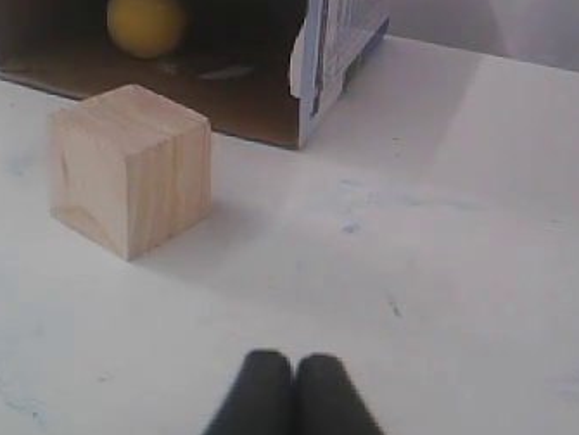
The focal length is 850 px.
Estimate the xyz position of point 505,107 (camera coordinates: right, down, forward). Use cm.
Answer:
(15.9, -8.1, 62.5)

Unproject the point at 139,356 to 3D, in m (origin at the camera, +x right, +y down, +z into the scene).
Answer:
(-0.065, 0.060, 0.371)

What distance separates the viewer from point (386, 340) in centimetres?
39.2

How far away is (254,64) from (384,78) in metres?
0.101

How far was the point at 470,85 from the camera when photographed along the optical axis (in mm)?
658

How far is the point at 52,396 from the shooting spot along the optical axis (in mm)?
348

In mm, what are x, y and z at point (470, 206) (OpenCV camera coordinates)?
(107, -7, 501)

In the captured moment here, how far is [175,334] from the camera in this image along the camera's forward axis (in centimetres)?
38.6

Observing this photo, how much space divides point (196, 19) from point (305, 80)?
0.221m

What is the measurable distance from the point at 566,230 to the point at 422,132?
0.133 m

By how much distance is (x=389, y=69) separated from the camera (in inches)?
26.50

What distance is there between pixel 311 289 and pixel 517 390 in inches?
4.24

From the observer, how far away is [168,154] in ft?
1.374

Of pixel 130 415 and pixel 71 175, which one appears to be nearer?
pixel 130 415

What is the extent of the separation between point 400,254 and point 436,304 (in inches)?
1.68

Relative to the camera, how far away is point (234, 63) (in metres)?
0.646

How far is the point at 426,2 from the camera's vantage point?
2.556ft

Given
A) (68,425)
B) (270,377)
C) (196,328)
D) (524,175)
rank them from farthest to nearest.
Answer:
(524,175) → (196,328) → (68,425) → (270,377)

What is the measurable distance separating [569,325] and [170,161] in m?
0.210

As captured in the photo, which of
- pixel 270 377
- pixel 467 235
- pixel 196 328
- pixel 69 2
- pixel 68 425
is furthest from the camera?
pixel 69 2

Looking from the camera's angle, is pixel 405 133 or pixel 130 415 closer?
pixel 130 415

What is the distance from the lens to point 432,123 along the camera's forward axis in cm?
59.3

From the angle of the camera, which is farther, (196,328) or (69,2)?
(69,2)
